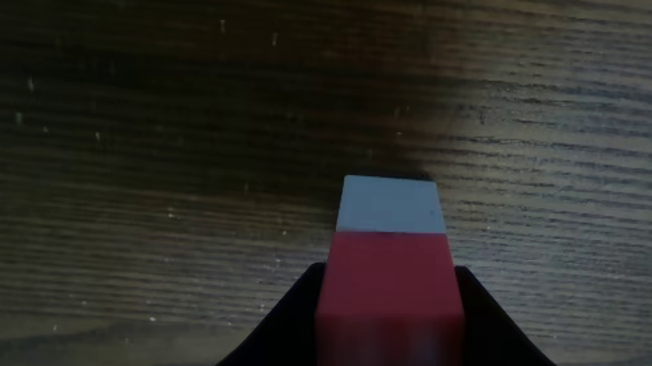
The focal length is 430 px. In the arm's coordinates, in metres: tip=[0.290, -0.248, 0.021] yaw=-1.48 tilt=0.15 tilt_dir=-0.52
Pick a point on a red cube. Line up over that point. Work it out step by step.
Red cube: pixel (389, 271)
Where the gripper would land: (384, 291)
Error right in the picture ≈ 0.001 m
Error up in the picture ≈ 0.011 m
Picture right, in the arm's axes = (cos(yaw), sin(yaw)) = (cos(-1.48), sin(-1.48)) = (0.091, -0.996)
Picture up, in the arm's axes = (-sin(yaw), cos(yaw)) = (0.996, 0.091)
Move = error right * picture right + error up * picture up = 0.001 * (0.091, -0.996) + 0.011 * (0.996, 0.091) = (0.011, 0.000) m
New position = tip + move = (0.290, -0.248) + (0.011, 0.000) = (0.301, -0.248) m
Length of the move = sqrt(0.011^2 + 0.000^2) = 0.011 m
Lined up before the move (within 0.02 m)? 0.011 < 0.02, so yes
